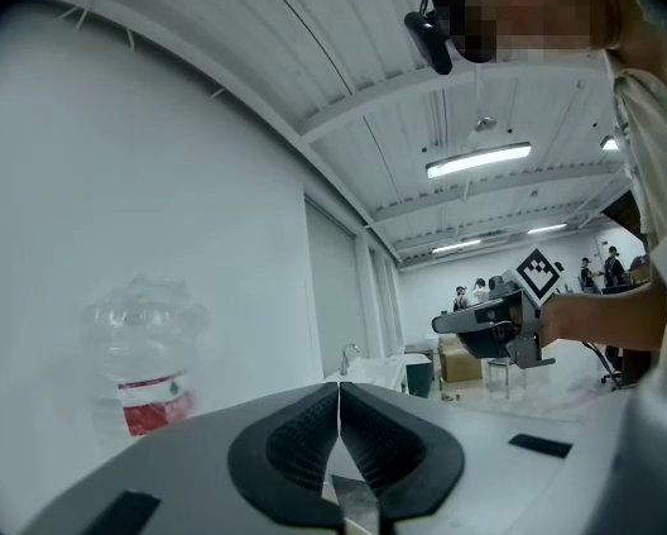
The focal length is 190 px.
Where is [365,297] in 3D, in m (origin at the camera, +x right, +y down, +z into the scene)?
(0.533, 0.499, 3.079)

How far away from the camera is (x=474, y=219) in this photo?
3.942 m

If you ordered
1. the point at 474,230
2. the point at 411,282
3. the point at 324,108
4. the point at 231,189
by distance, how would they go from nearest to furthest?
the point at 231,189 → the point at 324,108 → the point at 474,230 → the point at 411,282

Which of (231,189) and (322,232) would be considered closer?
(231,189)

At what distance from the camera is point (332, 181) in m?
2.200

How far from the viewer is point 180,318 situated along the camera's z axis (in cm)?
37.3

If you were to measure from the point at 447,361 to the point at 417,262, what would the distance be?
3.229 meters

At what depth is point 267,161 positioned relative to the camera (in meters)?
1.407

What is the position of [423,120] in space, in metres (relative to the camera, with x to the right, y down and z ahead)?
(0.933, -1.564, 1.645)

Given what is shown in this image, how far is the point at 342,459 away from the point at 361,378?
0.744 meters

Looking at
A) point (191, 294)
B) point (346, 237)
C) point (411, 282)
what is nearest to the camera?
point (191, 294)

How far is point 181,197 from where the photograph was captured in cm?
73.4

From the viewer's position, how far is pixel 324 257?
230.0 cm

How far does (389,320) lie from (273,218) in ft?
10.974

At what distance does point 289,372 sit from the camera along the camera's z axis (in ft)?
3.428

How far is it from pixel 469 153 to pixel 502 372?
128.79 inches

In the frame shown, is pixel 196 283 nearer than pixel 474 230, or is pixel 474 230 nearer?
pixel 196 283

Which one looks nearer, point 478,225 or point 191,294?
point 191,294

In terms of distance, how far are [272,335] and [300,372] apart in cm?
33.2

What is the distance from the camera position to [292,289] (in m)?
1.296

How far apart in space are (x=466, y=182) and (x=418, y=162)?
2.683 feet

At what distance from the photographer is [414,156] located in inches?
84.92

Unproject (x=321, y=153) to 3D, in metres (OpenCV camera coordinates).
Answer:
(-0.139, -1.319, 2.049)
